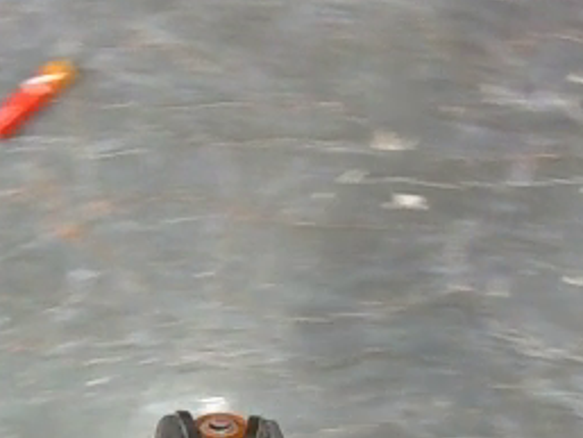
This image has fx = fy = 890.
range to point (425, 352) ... 31.2 centimetres
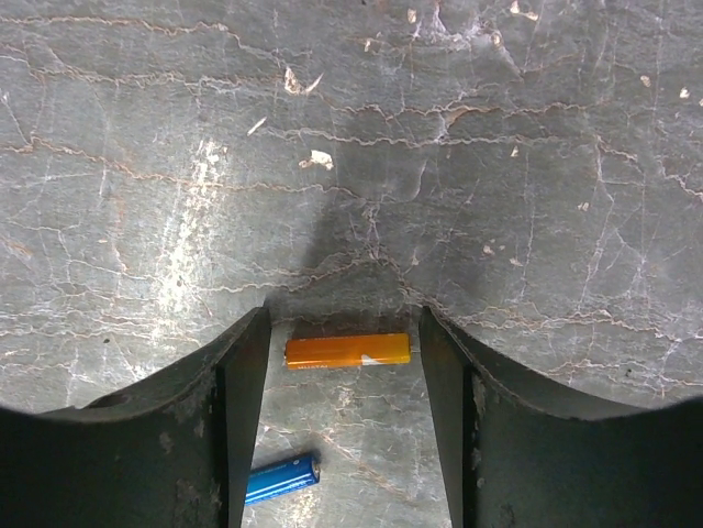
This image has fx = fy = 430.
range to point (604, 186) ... 14.2 centimetres
